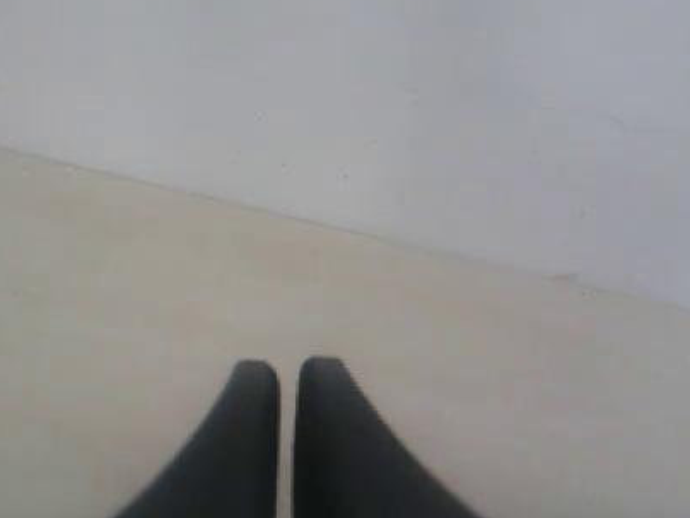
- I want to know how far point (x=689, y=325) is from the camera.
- Roughly 77.2 cm from the viewpoint.
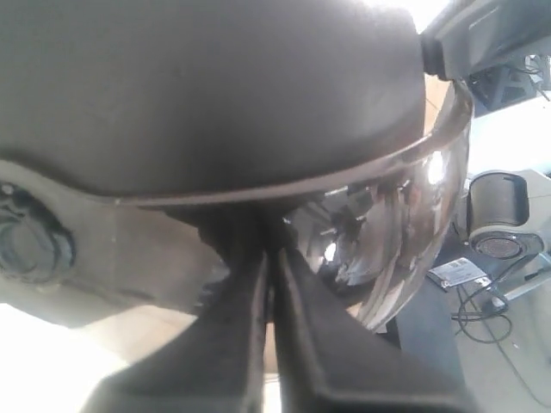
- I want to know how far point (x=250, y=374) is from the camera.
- Roughly 5.8 cm from the viewpoint.
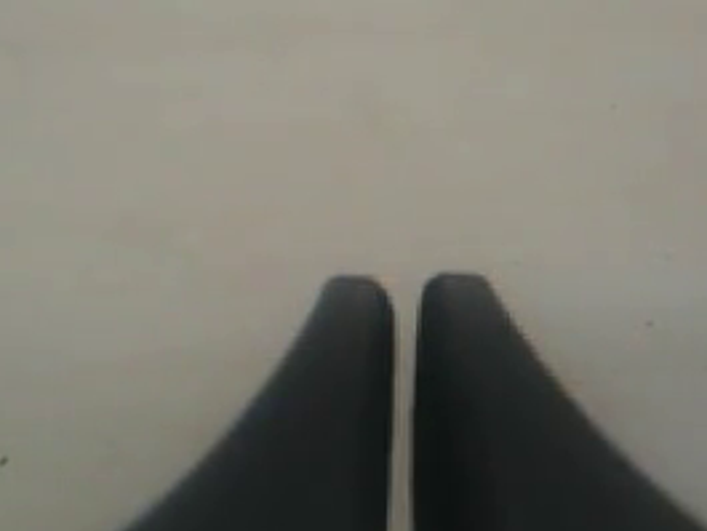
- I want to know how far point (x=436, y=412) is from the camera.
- Roughly 9.8 cm from the viewpoint.
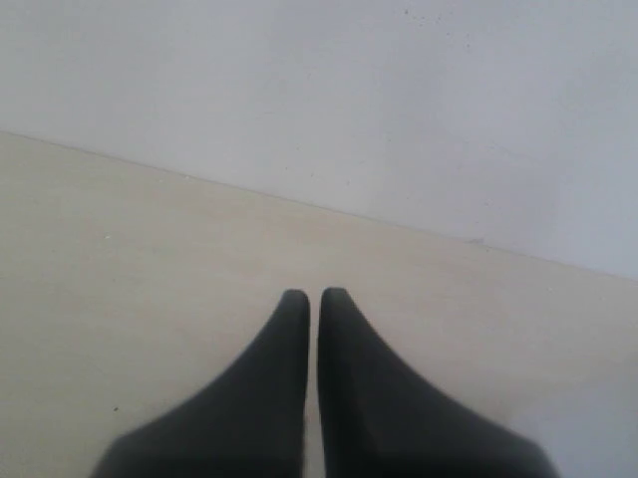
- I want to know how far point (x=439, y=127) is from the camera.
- Roughly 65.6 cm from the viewpoint.
